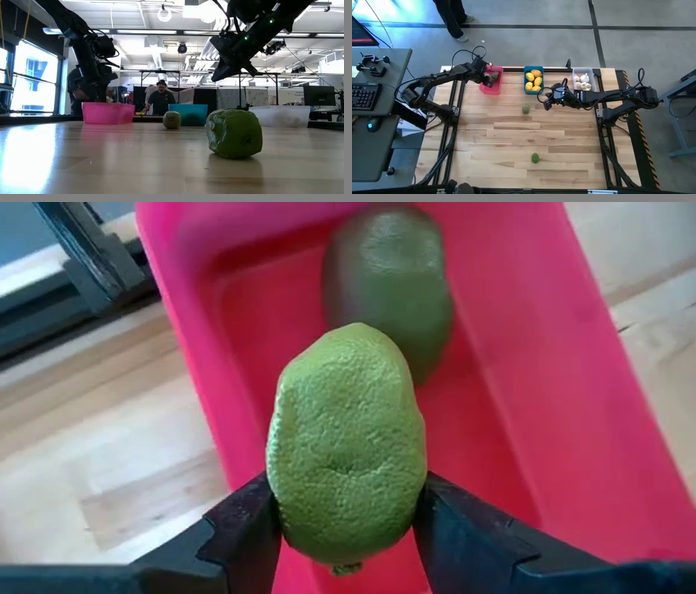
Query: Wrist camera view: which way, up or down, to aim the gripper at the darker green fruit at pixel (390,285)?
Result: up
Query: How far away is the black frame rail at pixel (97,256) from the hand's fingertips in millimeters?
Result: 140
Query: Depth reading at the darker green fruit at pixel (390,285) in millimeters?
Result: 137
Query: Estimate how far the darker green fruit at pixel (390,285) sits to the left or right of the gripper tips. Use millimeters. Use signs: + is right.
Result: 17
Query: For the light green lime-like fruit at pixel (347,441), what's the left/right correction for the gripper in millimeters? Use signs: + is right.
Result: -3
